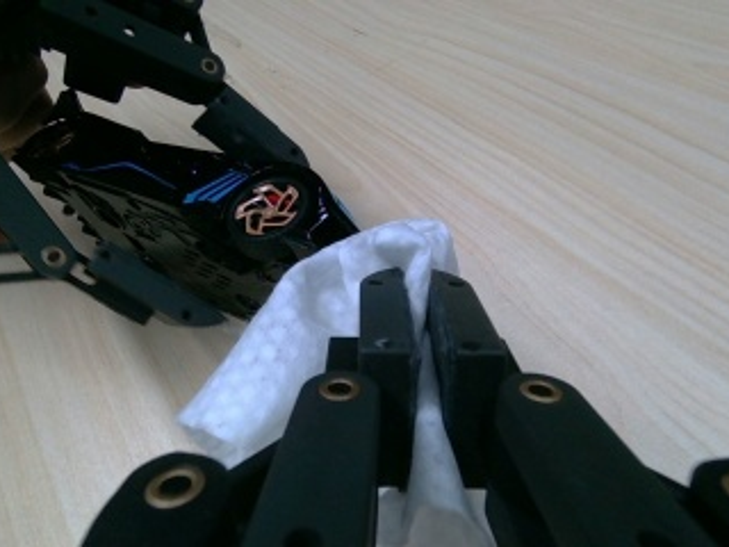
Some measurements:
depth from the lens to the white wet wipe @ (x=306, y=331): 10 centimeters
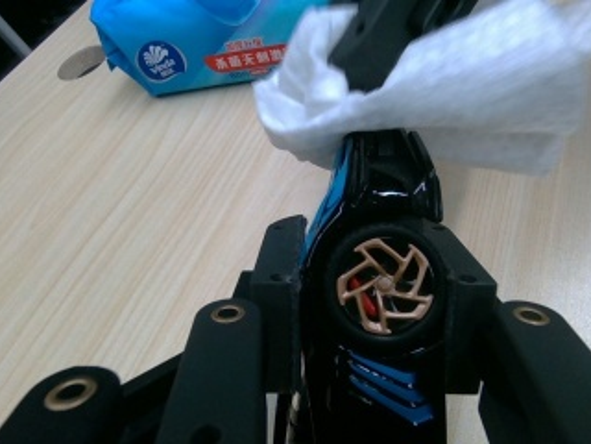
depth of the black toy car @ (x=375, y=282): 8 centimeters
